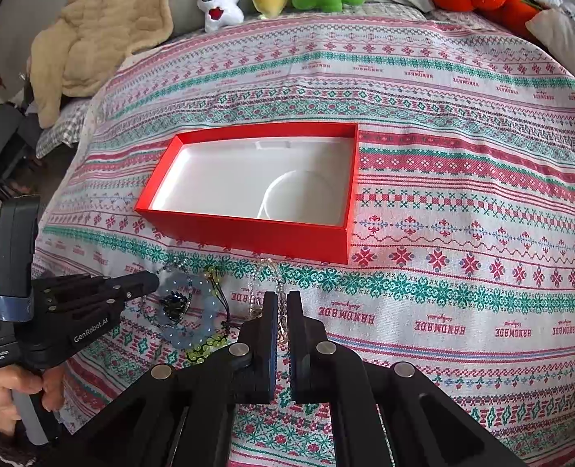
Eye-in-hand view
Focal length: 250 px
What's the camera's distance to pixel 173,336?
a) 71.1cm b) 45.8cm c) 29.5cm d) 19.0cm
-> d
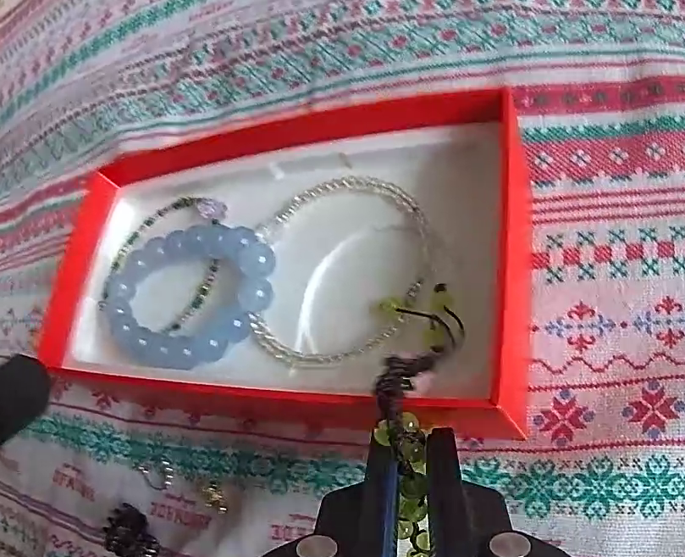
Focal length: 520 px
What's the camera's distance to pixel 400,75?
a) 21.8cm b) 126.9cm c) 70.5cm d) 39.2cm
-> a
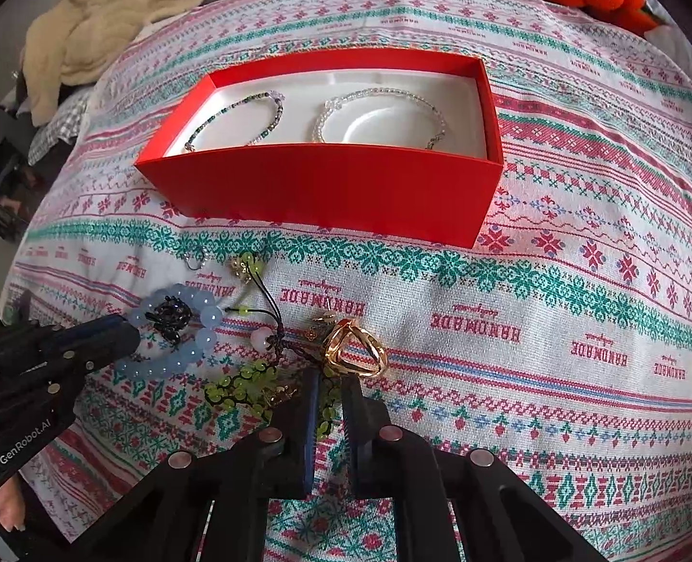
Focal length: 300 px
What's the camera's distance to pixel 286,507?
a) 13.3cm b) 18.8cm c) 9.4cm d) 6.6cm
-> c
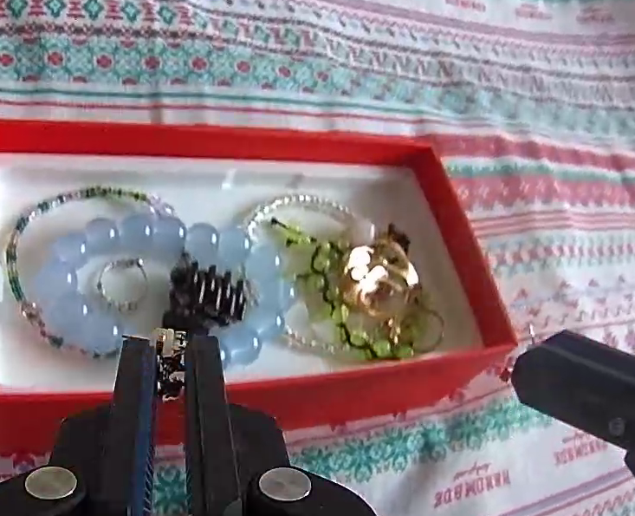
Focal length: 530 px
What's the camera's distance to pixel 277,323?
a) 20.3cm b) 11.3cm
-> a
